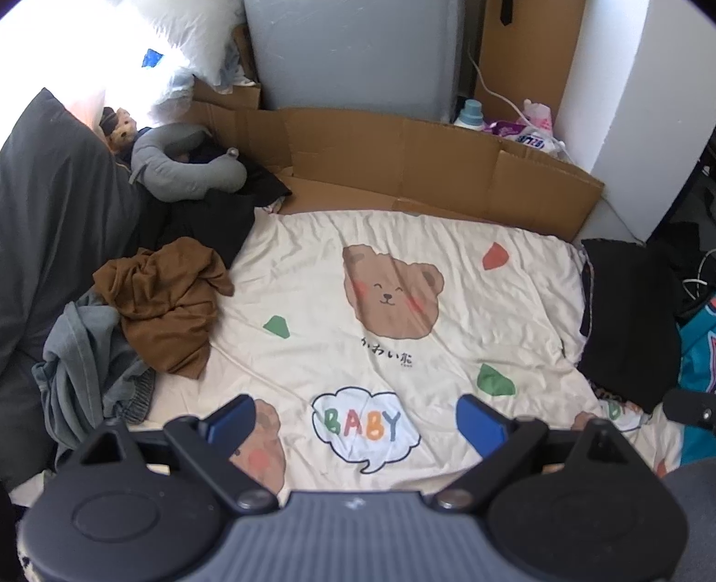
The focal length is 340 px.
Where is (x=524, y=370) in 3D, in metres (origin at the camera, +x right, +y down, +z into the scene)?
(0.298, 0.137, 0.545)

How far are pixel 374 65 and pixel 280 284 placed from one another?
506mm

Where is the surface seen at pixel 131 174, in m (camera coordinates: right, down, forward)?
(-0.485, -0.261, 0.586)

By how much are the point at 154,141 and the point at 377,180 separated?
0.564 meters

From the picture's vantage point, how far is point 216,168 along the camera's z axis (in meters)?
0.703

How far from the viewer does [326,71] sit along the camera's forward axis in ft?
2.098

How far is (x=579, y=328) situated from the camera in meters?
0.576

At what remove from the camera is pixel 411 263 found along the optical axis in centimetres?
69.1

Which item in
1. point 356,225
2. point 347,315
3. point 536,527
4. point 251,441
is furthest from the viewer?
point 356,225

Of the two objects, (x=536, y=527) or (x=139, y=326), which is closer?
(x=536, y=527)

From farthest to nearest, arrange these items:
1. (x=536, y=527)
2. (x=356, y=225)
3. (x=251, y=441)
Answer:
(x=356, y=225)
(x=251, y=441)
(x=536, y=527)

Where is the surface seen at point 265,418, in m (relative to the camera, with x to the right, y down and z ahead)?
(-0.155, 0.211, 0.527)

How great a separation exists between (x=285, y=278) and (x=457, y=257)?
0.357 m

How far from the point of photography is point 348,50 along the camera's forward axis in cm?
58.7

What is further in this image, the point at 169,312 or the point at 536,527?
the point at 169,312

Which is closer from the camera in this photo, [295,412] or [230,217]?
[295,412]

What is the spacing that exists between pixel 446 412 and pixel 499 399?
0.097 meters

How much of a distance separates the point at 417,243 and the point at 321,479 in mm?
502

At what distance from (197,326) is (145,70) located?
30.39 inches

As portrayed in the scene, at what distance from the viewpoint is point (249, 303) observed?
2.124ft

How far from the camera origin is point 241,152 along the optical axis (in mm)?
842

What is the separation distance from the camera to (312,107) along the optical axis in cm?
70.5

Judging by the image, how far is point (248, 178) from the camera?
80.4cm
